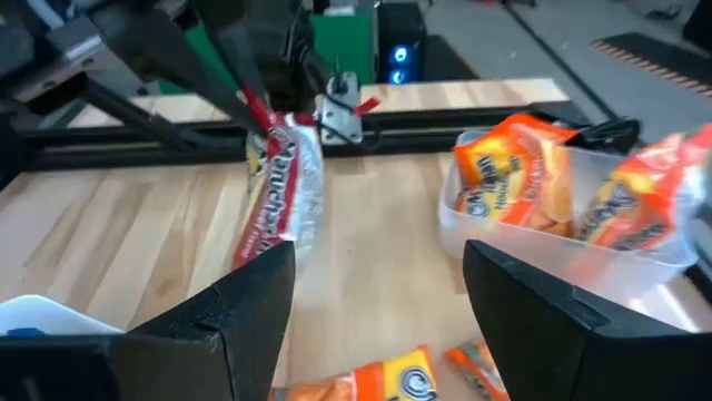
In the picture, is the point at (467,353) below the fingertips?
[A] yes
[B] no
A
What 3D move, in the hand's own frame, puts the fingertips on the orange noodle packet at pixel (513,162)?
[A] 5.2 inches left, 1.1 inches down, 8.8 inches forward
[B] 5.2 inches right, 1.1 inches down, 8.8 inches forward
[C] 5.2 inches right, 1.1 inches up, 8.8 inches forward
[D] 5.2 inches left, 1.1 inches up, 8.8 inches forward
B
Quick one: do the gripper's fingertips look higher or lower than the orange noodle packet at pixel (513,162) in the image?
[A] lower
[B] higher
A
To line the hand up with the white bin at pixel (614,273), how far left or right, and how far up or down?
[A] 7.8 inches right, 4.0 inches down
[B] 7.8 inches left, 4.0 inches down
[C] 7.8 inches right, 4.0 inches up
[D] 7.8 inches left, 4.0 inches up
A
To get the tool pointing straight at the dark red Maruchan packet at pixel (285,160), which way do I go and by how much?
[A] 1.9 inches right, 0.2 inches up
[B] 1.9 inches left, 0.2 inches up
B
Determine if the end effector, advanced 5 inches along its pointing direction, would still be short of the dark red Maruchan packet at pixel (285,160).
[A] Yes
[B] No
B
